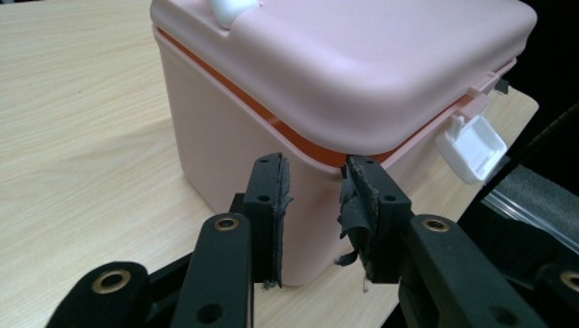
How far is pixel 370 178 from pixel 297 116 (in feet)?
0.102

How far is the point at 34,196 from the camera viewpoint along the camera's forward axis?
220 millimetres

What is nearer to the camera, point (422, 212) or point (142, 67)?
point (422, 212)

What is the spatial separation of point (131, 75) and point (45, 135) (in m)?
0.117

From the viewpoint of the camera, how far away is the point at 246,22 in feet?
0.330

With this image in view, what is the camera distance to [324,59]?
0.090m

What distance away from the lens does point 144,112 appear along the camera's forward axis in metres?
0.301

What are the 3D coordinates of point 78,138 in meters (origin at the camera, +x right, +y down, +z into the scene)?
(-0.189, -0.022, 0.264)

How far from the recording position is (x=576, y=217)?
3.821 feet

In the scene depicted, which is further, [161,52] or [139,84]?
[139,84]

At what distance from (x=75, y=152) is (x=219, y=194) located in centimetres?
14.6

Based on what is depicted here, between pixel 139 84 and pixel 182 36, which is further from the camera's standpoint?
pixel 139 84

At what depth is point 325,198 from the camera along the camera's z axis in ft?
0.371

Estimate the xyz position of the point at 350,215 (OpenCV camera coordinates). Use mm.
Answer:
(17, 15, 83)

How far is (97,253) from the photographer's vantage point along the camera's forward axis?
0.199 meters

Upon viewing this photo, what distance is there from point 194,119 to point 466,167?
0.159 meters

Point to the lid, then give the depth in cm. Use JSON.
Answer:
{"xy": [354, 62], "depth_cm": 9.1}

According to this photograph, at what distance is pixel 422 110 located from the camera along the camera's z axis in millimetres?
104
